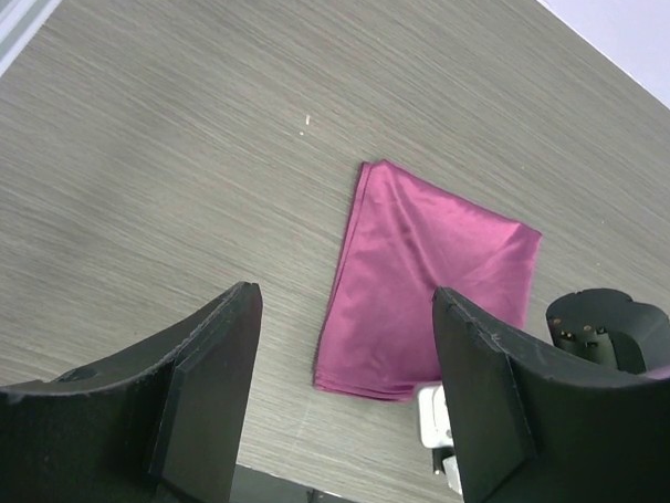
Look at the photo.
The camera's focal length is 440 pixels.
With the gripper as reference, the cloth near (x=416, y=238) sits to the right.
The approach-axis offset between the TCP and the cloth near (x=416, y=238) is 23 cm.
